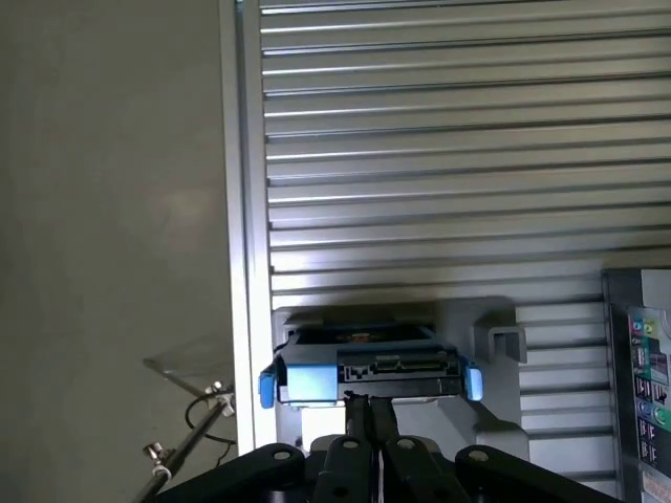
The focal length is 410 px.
Query: I'd like the distance from the camera to the disk at (369, 373).
Result: From the lens, the disk at (369, 373) is about 216 mm away.
Query: Estimate the real-world distance between the surface at (543, 20) and the disk at (369, 373).
Result: The estimated distance from the disk at (369, 373) to the surface at (543, 20) is 368 mm.
Query: What's the camera depth reading for the surface at (355, 324)?
Result: The photo places the surface at (355, 324) at a depth of 367 mm.
Query: The surface at (175, 224): less than 630 mm from camera?
Result: No
